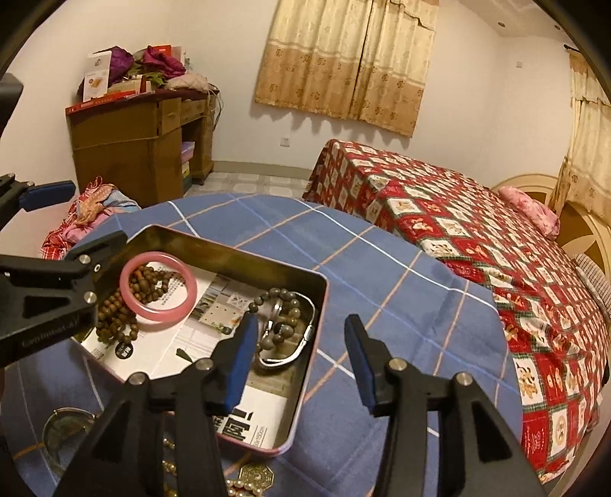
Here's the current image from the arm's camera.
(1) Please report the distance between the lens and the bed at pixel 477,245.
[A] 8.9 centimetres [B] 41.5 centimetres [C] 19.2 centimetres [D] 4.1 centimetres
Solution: B
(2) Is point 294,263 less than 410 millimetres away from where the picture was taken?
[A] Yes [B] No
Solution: A
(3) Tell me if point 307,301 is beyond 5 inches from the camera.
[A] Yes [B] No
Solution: A
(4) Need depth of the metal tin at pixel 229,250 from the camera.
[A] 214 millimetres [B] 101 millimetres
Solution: A
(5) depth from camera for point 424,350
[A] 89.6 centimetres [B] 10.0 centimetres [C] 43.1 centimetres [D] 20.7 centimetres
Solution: D
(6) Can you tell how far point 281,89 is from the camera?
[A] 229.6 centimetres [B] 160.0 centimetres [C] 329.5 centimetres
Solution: B
